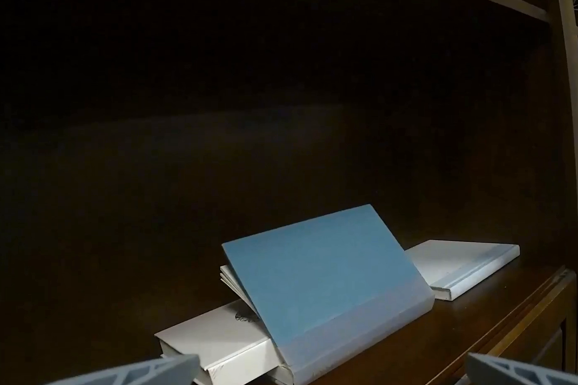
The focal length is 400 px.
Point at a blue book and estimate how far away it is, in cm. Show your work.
Pixel: (333, 285)
Edges: (294, 223), (361, 350)
Size in the image = sqrt((361 - 294)^2 + (350 - 223)^2) = 144 px
Real size ≈ 17.3 cm
Distance = focal length * real size / size in the image = 400 * 17.3 / 144 = 48.1 cm
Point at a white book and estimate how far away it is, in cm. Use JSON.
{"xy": [451, 267], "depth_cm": 65.4}
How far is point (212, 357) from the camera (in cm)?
39.5
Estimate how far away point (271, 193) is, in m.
0.59
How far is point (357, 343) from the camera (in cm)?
45.9
